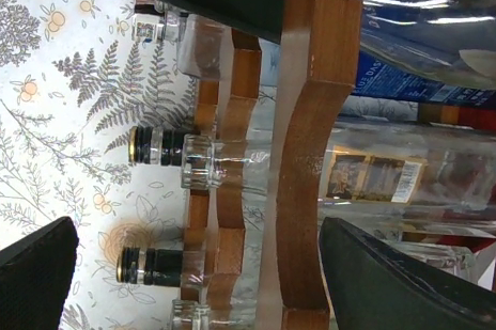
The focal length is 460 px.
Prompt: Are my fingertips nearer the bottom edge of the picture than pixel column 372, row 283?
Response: No.

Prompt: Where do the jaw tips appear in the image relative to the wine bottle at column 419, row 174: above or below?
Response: In the image, the jaw tips are below the wine bottle at column 419, row 174.

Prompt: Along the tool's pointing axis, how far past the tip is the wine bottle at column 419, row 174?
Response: 84 millimeters forward.

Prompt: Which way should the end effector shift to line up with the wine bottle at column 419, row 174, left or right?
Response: For the wine bottle at column 419, row 174, it's right.

